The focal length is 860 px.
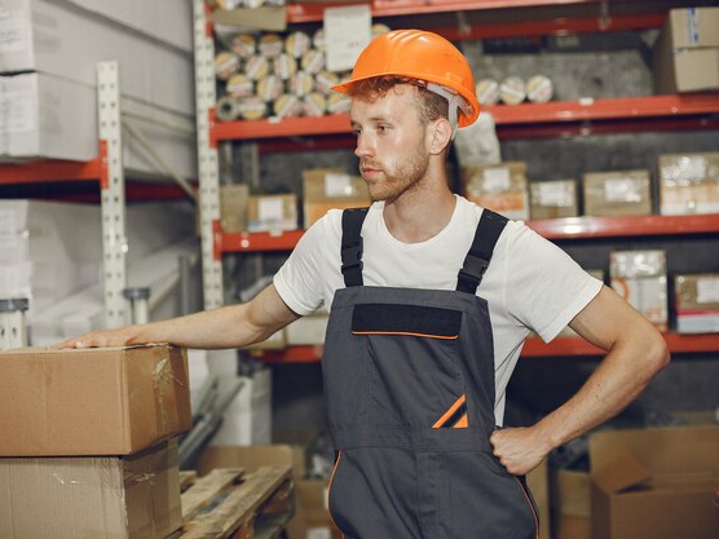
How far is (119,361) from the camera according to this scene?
6.16 ft

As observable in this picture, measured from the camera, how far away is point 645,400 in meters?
4.54

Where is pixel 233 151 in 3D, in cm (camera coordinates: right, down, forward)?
(-70, -65, 475)

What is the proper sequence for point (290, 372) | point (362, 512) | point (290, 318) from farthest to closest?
point (290, 372) → point (290, 318) → point (362, 512)

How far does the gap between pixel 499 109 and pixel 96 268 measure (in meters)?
1.97

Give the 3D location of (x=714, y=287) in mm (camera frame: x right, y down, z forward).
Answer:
(1559, 80, 3762)

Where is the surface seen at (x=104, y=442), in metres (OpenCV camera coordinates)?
(-0.56, 0.38, 1.88)

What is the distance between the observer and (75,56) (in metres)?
3.37

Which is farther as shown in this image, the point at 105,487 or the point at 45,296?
the point at 45,296

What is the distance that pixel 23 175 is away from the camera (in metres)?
3.50

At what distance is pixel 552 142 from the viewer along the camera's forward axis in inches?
182

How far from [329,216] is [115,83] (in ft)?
5.66

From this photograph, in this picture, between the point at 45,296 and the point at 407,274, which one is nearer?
the point at 407,274

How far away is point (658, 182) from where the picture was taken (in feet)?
12.5

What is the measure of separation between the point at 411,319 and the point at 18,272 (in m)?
2.19

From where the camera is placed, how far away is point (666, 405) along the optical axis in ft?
14.9

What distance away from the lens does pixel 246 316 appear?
2.24 meters

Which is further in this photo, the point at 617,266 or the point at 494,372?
the point at 617,266

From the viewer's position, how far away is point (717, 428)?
3.72 m

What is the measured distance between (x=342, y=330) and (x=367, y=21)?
2300 millimetres

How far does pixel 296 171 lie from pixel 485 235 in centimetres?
308

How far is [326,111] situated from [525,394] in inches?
72.9

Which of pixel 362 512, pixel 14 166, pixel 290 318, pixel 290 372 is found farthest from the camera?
pixel 290 372
